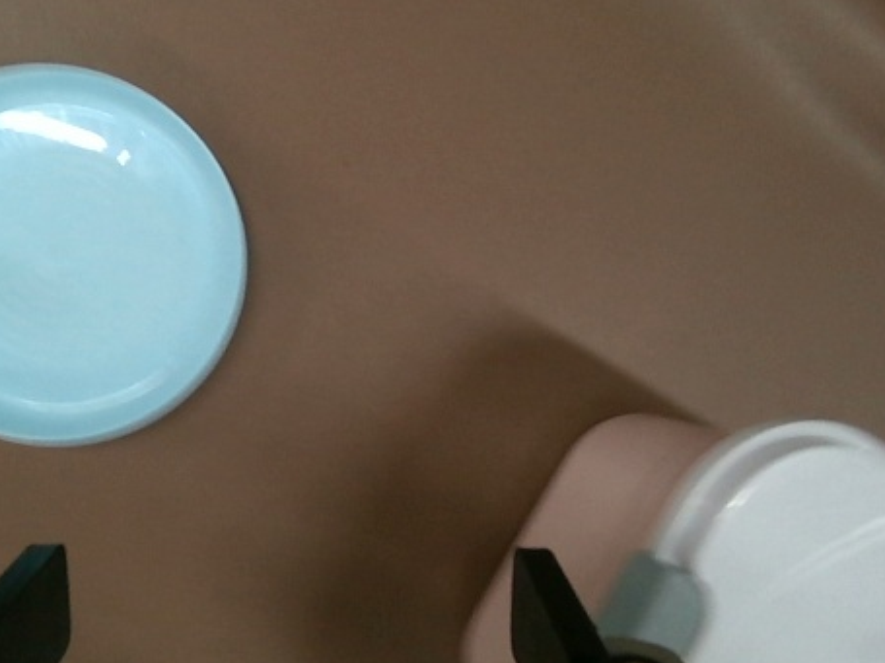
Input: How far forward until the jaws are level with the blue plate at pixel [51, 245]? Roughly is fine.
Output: 9 inches
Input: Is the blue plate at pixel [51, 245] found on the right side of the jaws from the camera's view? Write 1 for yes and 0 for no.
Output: 0
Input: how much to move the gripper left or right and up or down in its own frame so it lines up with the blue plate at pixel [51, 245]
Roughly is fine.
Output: left by 5 inches; up by 3 inches
